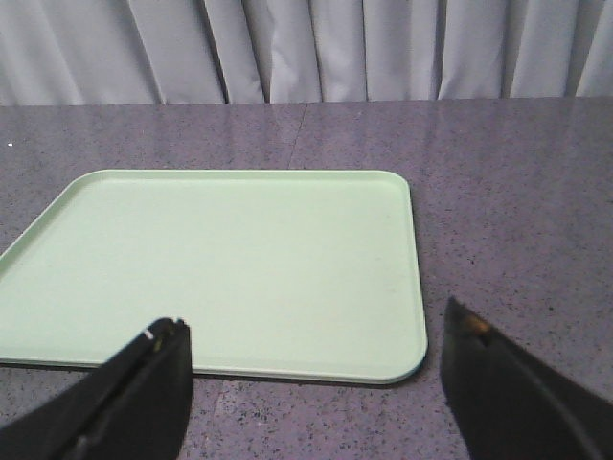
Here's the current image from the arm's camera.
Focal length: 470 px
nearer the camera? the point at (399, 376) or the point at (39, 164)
The point at (399, 376).
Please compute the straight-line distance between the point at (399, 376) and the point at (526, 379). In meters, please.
About 0.240 m.
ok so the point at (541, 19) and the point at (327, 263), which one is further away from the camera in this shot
The point at (541, 19).
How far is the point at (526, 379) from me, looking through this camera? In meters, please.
About 0.080 m.
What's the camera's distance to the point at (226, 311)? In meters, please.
About 0.375 m.
